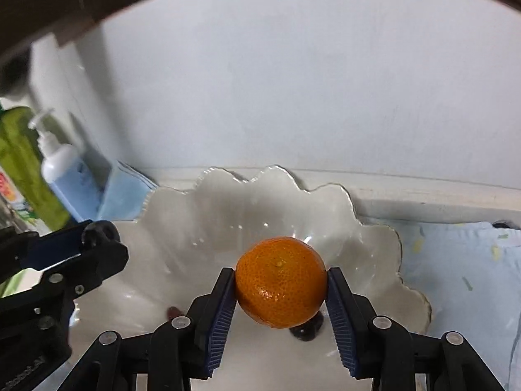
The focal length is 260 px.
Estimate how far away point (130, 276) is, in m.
0.22
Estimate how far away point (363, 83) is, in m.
0.18
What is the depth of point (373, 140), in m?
0.21
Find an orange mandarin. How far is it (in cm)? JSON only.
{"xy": [280, 281], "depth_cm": 10.3}
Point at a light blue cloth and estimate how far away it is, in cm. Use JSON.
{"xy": [476, 272], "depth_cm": 19.6}
